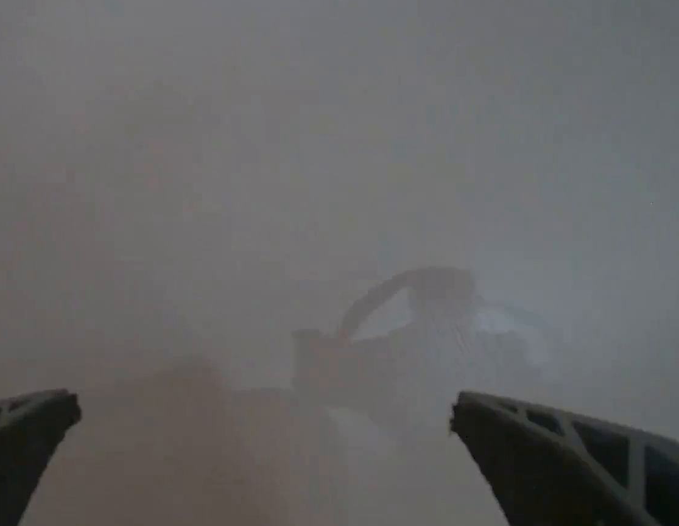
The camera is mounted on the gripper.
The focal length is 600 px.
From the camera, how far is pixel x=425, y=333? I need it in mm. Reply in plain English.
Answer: From where the picture was taken, pixel x=425, y=333 is about 385mm away.
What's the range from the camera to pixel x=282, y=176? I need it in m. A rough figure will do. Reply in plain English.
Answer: The range from the camera to pixel x=282, y=176 is 0.35m.
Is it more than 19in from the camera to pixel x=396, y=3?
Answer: No
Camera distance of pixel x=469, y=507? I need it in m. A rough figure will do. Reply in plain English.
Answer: From where the picture was taken, pixel x=469, y=507 is about 0.44m away.
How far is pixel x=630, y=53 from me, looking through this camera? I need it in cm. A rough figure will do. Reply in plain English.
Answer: Along the camera's viewing axis, pixel x=630, y=53 is 32cm out.
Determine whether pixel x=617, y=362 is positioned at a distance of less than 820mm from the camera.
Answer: Yes
